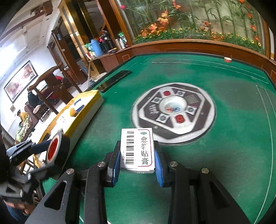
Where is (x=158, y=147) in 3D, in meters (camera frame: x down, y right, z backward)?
(0.033, 0.021, -0.105)

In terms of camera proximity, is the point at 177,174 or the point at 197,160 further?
the point at 197,160

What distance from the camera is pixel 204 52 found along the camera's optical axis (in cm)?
78.4

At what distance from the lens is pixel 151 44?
3.514 feet

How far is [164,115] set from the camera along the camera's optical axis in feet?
0.709

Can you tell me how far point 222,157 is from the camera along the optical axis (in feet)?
0.387

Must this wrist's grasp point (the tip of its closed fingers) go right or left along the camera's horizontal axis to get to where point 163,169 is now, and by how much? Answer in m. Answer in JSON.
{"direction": "right", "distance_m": 0.019}

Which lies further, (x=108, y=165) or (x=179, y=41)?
(x=179, y=41)

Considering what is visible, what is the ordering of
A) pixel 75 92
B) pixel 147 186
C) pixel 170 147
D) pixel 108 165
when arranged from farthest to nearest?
pixel 75 92 → pixel 170 147 → pixel 147 186 → pixel 108 165

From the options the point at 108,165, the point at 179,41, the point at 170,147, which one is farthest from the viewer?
the point at 179,41

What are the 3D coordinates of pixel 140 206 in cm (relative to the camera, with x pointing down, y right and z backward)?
(13.0, 0.5, -11.1)

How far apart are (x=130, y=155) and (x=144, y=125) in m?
0.121

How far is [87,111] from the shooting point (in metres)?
0.271

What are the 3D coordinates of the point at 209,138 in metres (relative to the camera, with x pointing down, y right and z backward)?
(0.038, 0.122, -0.149)

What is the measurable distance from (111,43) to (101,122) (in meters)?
1.675

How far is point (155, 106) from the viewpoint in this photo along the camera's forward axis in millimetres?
243

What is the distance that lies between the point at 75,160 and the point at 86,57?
229.9cm

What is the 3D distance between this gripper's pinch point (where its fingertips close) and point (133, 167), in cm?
3.9

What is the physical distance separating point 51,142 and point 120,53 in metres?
1.518

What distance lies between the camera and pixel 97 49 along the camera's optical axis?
1452 millimetres

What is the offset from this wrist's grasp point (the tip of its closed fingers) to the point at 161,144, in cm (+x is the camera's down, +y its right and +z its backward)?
(1.2, 4.1, -4.5)

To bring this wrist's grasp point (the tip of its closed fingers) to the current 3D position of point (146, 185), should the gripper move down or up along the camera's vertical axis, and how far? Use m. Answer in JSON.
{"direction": "down", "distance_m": 0.067}

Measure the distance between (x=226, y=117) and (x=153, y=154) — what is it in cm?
17.5

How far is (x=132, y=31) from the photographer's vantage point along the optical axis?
1120mm

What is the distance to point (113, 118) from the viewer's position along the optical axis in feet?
0.860

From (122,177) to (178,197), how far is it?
13.1 cm

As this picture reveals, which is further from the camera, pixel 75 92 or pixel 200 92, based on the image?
pixel 75 92
